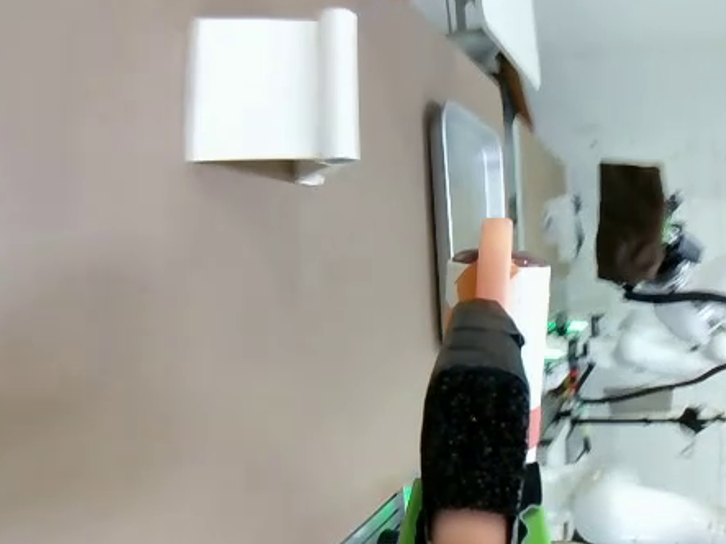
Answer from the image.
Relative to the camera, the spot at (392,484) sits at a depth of 24.7 inches.
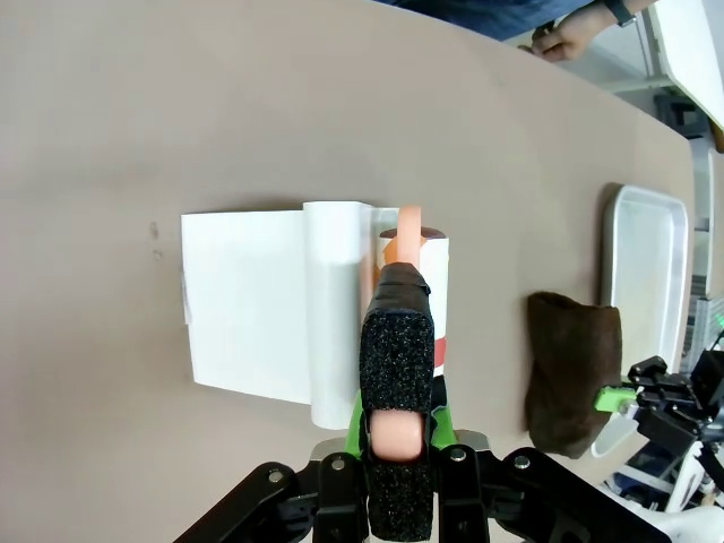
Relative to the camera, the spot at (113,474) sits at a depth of 8.4 inches.
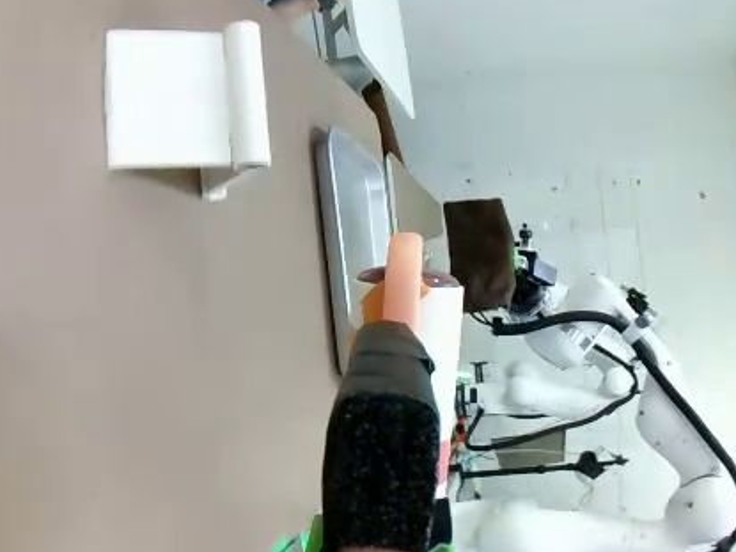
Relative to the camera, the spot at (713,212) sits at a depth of 144.2 inches.
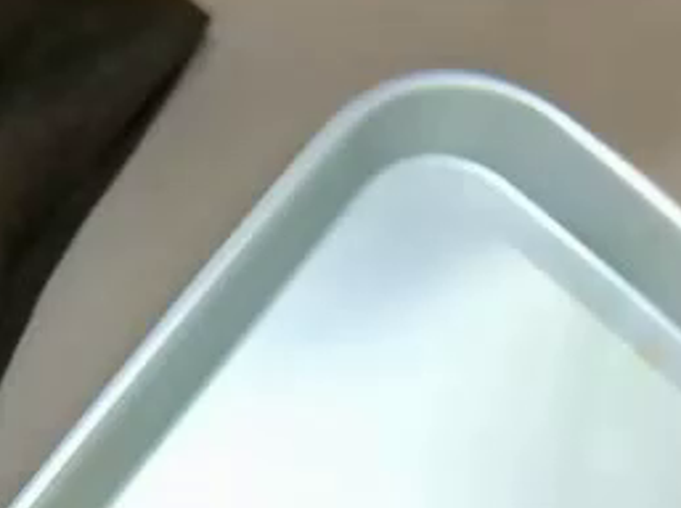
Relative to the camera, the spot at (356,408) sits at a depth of 10.1 inches.
